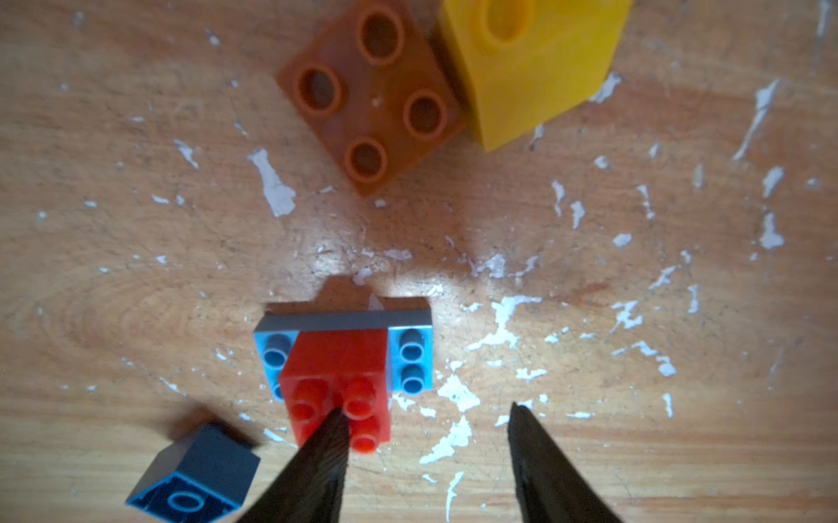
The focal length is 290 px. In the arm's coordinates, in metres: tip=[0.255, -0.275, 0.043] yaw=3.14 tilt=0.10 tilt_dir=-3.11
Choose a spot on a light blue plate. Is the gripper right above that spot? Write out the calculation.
Light blue plate: pixel (411, 363)
Going straight down, the gripper lands at: (419, 376)
Gap right in the picture ≈ -0.003 m
Gap up in the picture ≈ 0.007 m
Picture right, in the arm's axes = (cos(yaw), sin(yaw)) = (cos(3.14), sin(3.14)) = (-1.000, 0.002)
Picture up, in the arm's axes = (-sin(yaw), cos(yaw)) = (-0.002, -1.000)
Move = gap right · picture right + gap up · picture up = -0.003 · (-1.000, 0.002) + 0.007 · (-0.002, -1.000) = (0.003, -0.007) m
Goal = tip + move = (0.255, -0.275) + (0.003, -0.007) = (0.258, -0.282) m
Distance to move = √(0.003² + (-0.007)²) = 0.008 m
Lined up (within 0.02 m)? 0.008 < 0.02, so yes
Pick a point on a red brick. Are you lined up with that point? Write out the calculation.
Red brick: pixel (338, 384)
Going straight down, the gripper lands at: (419, 376)
Gap right in the picture ≈ -0.026 m
Gap up in the picture ≈ 0.014 m (measured parallel to the ground, though from here the point appears below the landing spot)
Picture right, in the arm's axes = (cos(yaw), sin(yaw)) = (cos(3.14), sin(3.14)) = (-1.000, 0.002)
Picture up, in the arm's axes = (-sin(yaw), cos(yaw)) = (-0.002, -1.000)
Move = gap right · picture right + gap up · picture up = -0.026 · (-1.000, 0.002) + 0.014 · (-0.002, -1.000) = (0.026, -0.014) m
Goal = tip + move = (0.255, -0.275) + (0.026, -0.014) = (0.281, -0.289) m
Distance to move = √(0.026² + (-0.014)²) = 0.030 m
Lined up (within 0.02 m)? 0.030 ≥ 0.02, so no
